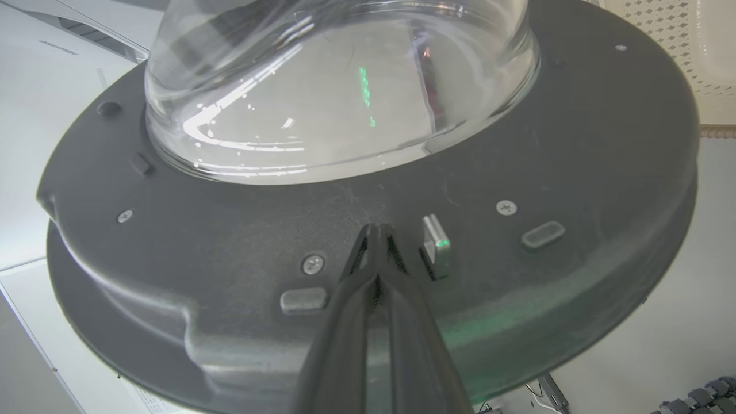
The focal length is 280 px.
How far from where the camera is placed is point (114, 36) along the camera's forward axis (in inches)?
10.02

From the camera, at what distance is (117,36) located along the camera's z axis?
10.08 inches

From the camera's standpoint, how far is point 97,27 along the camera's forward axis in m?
0.237

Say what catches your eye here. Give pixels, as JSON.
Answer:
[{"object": "glass bowl", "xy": [340, 85]}, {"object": "latch tongue", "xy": [434, 244]}]

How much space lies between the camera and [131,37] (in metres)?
0.265
